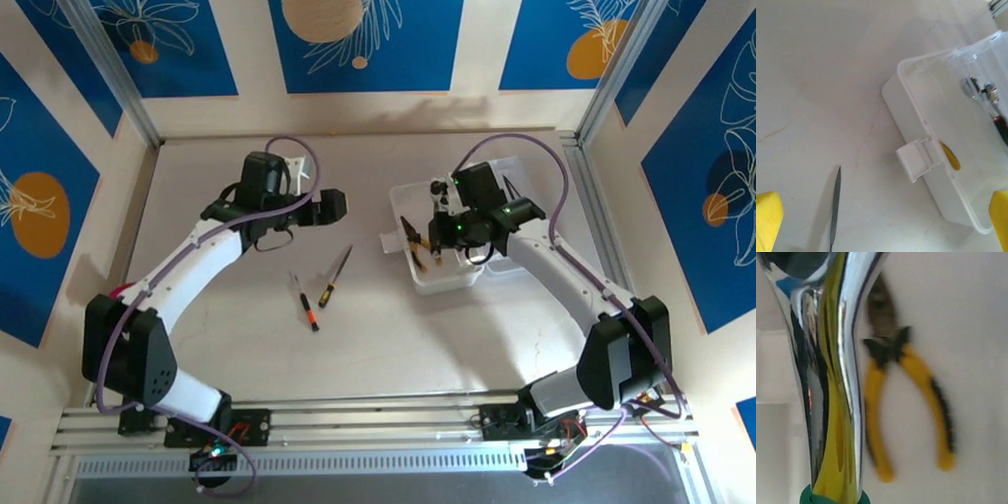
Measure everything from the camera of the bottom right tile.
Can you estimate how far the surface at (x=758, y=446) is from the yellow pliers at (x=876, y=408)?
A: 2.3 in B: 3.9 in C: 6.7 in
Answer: B
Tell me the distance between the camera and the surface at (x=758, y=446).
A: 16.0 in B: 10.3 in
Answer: B
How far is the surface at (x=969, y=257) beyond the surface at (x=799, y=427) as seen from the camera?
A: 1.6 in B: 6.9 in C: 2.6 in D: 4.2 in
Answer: C
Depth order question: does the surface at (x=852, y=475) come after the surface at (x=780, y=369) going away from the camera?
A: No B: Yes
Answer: A
